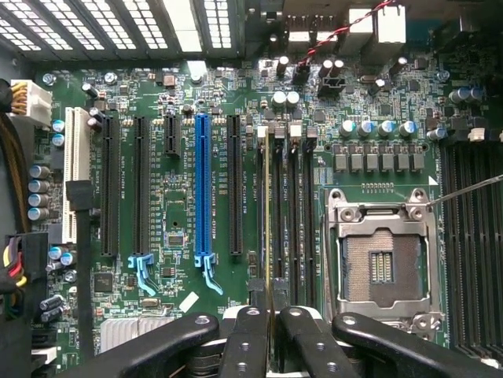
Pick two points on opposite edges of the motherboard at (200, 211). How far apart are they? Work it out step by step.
Actual size ≈ 27.4 cm
Opposite edges: (33, 221), (437, 197)
Size in the image = √((437 − 33)² + (221 − 197)²) = 405 px
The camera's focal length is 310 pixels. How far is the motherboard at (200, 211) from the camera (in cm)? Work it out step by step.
Distance = focal length × actual size ÷ size in the image = 310 × 27.4 ÷ 405 = 21.0 cm
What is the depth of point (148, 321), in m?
0.198
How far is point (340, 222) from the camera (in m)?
0.203
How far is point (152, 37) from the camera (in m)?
0.190
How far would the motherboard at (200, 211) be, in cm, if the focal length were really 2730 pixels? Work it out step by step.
Distance = focal length × actual size ÷ size in the image = 2730 × 27.4 ÷ 405 = 184.7 cm
